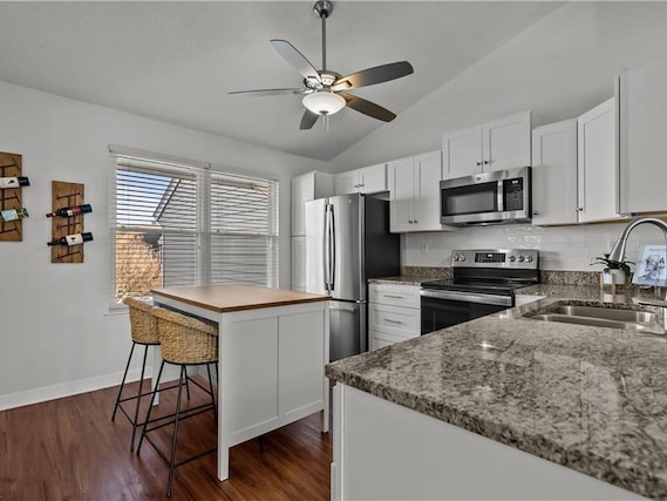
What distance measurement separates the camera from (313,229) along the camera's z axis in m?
4.14

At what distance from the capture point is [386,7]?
8.93 ft

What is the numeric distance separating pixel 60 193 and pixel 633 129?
13.5 feet

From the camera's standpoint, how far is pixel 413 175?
3.78 metres

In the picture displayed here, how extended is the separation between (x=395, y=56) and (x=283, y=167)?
1.93 metres

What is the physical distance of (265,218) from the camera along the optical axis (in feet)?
14.6

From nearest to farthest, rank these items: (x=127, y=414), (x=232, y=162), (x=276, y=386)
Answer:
(x=276, y=386), (x=127, y=414), (x=232, y=162)

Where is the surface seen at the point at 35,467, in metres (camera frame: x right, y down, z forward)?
(-1.65, 1.21, 2.04)

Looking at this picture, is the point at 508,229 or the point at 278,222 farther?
the point at 278,222

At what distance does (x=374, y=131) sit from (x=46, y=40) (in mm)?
3215

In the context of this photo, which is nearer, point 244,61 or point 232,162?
point 244,61

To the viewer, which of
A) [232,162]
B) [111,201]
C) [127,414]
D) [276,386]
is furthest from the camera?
[232,162]

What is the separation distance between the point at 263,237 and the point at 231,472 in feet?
9.22

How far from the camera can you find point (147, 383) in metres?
3.37

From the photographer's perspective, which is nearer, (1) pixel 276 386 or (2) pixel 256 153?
(1) pixel 276 386

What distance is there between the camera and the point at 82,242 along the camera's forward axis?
3.15 meters

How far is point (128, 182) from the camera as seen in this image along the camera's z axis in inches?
136

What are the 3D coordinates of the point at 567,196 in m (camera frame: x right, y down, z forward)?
(1.78, -0.41, 2.76)

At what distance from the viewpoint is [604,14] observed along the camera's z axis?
289 centimetres

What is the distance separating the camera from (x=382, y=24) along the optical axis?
2.86 m

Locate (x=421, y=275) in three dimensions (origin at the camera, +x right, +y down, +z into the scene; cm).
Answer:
(97, 27, 402)

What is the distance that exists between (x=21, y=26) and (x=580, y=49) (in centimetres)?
414

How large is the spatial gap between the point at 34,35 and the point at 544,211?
388 cm
